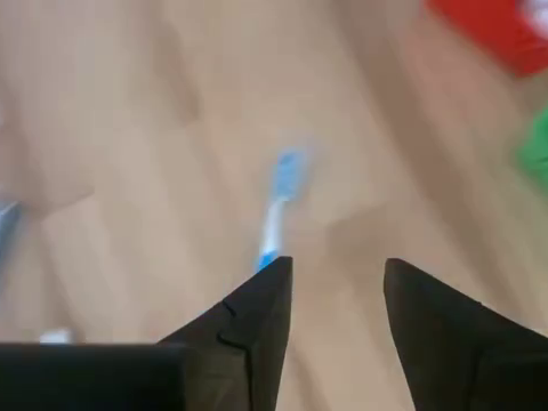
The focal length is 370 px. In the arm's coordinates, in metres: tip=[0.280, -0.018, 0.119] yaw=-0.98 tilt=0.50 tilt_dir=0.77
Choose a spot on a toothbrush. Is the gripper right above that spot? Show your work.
Toothbrush: at (289, 164)
Where the gripper would land: (347, 263)
Gap right in the image ≈ -0.037 m
Gap up in the image ≈ 0.065 m
Image right, in the arm's axes = (cos(yaw), sin(yaw)) = (cos(-0.98), sin(-0.98)) = (0.557, -0.830)
Image up, in the arm's axes = (-sin(yaw), cos(yaw)) = (0.830, 0.557)
Move = gap right * image right + gap up * image up = -0.037 * (0.557, -0.830) + 0.065 * (0.830, 0.557) = (0.033, 0.067) m
New position = tip + move = (0.280, -0.018) + (0.033, 0.067) = (0.313, 0.049) m
Distance to move = sqrt(0.033^2 + 0.067^2) = 0.075 m
Lined up (within 0.02 m)? 0.075 >= 0.02, so no
